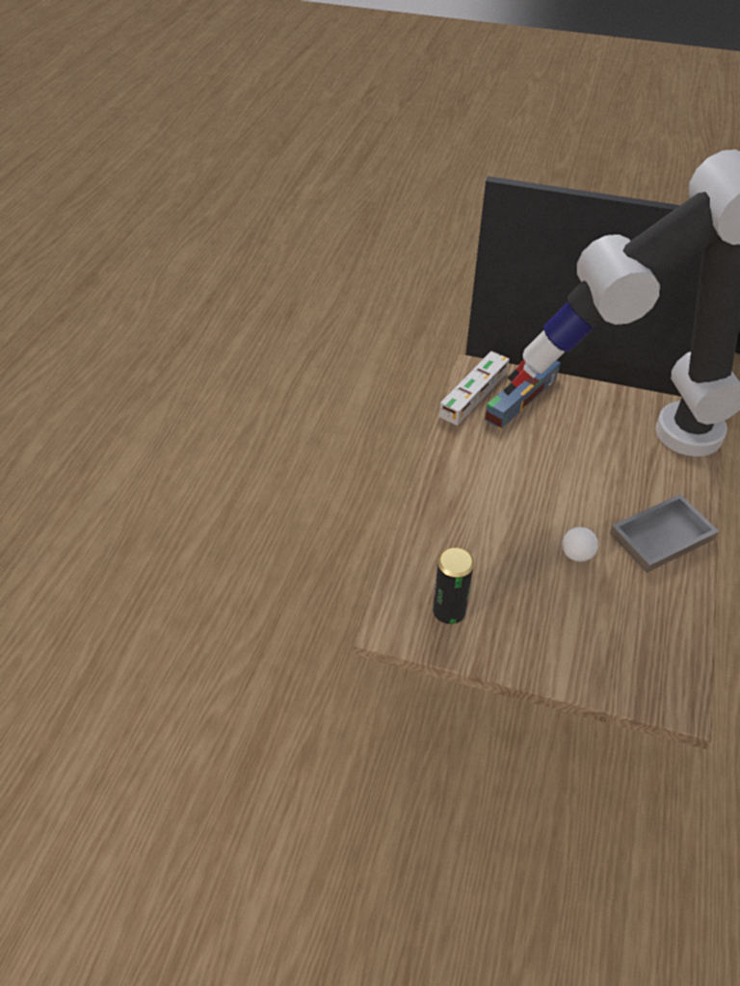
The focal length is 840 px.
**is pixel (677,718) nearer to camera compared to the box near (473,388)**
Yes

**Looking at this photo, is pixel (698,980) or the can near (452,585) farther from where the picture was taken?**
Pixel (698,980)

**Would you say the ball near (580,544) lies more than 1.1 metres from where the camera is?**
Yes

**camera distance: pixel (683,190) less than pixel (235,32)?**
Yes

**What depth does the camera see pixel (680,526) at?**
1.45 metres

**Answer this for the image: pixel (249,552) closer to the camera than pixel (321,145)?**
Yes

